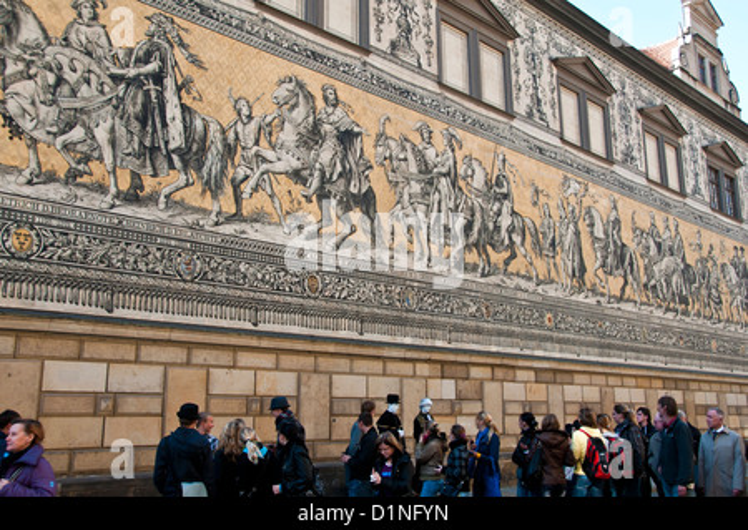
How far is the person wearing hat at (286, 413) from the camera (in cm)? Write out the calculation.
Endpoints: (279, 395), (305, 440)
Actual span ≈ 39.6 cm
Apparent span = √((305 − 279)² + (440 − 395)²) = 52 px
Focal length ≈ 730 px
Distance = focal length × actual span ÷ apparent span = 730 × 39.6 ÷ 52 = 555.9 cm
